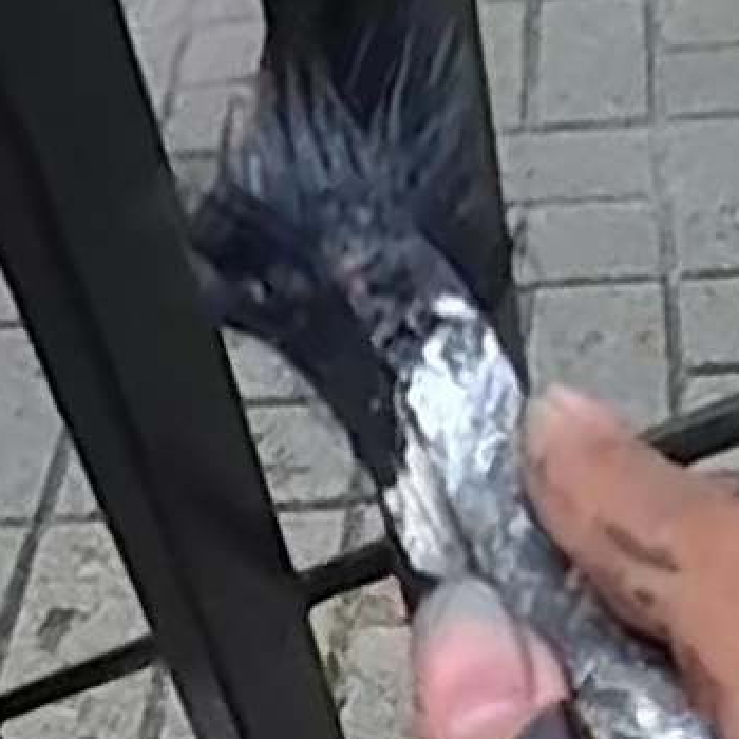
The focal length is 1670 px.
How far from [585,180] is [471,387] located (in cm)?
117.7

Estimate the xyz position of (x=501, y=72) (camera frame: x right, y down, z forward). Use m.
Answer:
(0.113, -0.249, 1.445)

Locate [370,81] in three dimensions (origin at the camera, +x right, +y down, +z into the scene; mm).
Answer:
(0, -38, 226)

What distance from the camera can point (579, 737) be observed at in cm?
15.7

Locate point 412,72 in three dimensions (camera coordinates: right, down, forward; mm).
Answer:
(6, -39, 229)

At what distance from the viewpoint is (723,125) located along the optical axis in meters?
1.36

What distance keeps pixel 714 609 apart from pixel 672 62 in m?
1.34

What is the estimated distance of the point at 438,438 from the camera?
18.9 cm

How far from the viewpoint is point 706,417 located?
298mm

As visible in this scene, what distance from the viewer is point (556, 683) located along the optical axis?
0.16m

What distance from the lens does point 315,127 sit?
22.4cm

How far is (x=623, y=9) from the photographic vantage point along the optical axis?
1.51 meters

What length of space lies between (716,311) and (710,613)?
1053 mm

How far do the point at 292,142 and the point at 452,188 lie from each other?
0.072 feet

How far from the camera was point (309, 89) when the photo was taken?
0.737 ft

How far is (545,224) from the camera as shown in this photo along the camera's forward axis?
1.33 metres

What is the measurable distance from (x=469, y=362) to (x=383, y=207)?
0.04m
